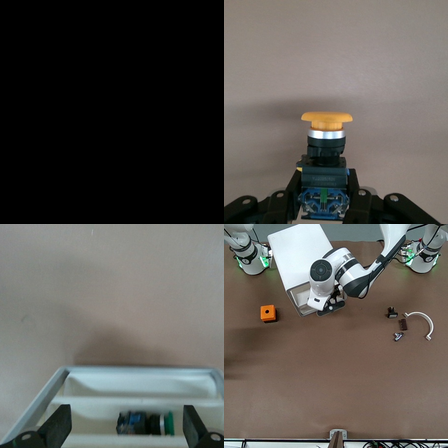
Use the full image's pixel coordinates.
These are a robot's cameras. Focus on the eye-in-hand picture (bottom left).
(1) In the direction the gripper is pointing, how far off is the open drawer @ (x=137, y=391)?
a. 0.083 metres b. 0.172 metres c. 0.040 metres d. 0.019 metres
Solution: b
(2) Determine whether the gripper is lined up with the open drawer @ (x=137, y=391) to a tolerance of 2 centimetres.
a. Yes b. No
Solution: b
